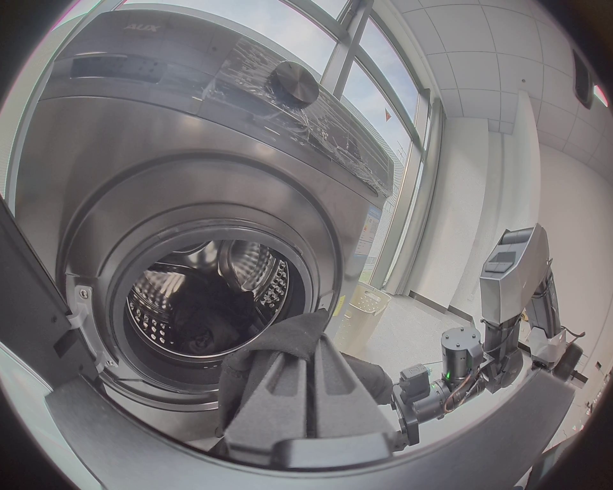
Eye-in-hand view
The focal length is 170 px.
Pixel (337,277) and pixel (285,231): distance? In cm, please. 16.4 cm
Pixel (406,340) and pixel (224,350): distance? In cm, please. 131.3 cm
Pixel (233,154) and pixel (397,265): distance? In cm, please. 223.0 cm
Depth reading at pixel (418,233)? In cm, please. 185.3 cm
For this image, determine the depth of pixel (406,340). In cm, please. 105.3 cm
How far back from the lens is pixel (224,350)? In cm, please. 31.3 cm
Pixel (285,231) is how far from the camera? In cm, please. 22.3 cm
